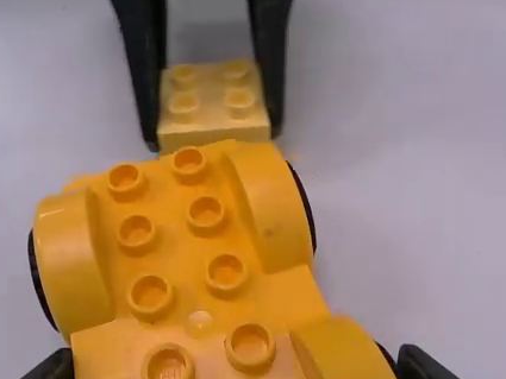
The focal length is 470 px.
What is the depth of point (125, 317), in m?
0.095
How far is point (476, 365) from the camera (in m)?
0.104
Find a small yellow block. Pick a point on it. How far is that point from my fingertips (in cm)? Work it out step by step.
Where the fingertips would meet: pixel (240, 374), depth ≈ 9.5 cm
Small yellow block: pixel (213, 102), depth ≈ 13.9 cm
Forward = object depth - fingertip depth = 13.9 - 9.5 = 4.4 cm
Right of the fingertips ≈ -0.8 cm
Down from the fingertips ≈ -6.5 cm
Total distance = √(forward² + right² + down²) = √(4.4² + (-0.8)² + (-6.5)²) = 7.9 cm
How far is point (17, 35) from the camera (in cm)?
21.4
